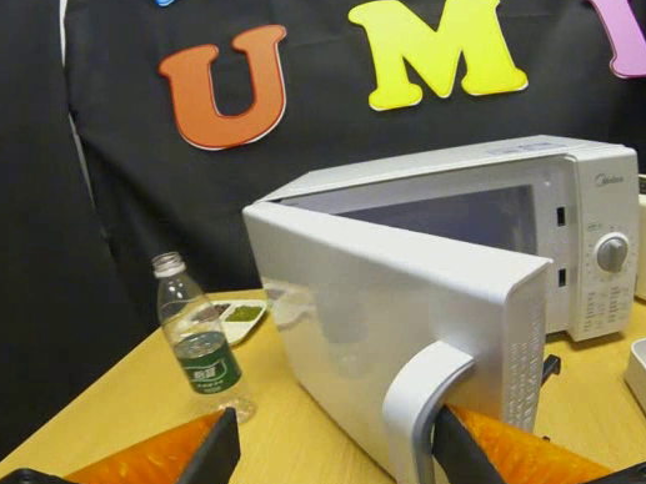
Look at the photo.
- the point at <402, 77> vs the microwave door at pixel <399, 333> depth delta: 55.7 cm
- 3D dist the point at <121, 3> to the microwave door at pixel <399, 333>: 107.6 cm
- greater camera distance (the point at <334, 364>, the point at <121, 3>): The point at <121, 3>
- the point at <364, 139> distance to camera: 77.3 cm
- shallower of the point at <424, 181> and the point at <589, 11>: The point at <424, 181>
